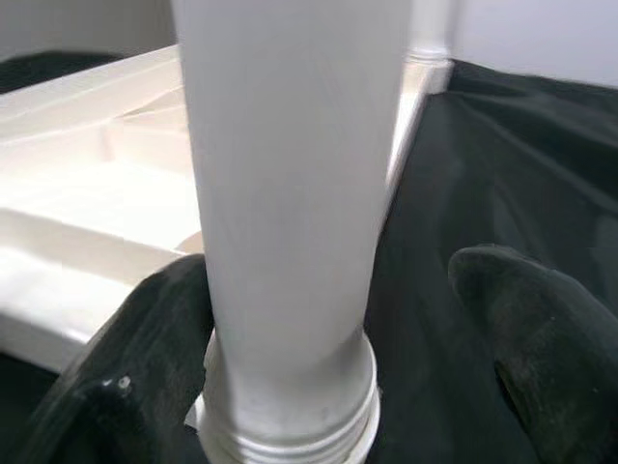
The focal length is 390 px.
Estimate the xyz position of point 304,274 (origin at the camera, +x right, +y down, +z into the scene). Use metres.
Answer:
(0.000, 0.008, 0.069)

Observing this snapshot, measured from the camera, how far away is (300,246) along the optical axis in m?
0.067

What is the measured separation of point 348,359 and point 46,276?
0.124 metres

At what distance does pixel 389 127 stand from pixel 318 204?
0.063ft

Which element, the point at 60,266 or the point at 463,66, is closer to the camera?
the point at 60,266

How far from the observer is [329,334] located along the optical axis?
0.256ft

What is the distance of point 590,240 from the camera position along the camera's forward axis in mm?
234

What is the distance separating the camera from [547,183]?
0.976ft

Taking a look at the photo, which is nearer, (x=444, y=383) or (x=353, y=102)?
(x=353, y=102)

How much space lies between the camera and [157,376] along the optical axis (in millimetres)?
61

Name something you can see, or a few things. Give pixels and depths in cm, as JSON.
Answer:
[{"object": "leg", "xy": [289, 193], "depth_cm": 6.3}]

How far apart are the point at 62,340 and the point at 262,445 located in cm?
8.4

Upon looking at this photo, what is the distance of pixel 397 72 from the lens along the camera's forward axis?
6.3cm

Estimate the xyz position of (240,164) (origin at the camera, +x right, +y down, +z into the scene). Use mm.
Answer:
(-11, -10, 62)

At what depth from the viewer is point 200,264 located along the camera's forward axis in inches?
3.24

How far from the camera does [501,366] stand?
77 mm

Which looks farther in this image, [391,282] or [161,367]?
[391,282]
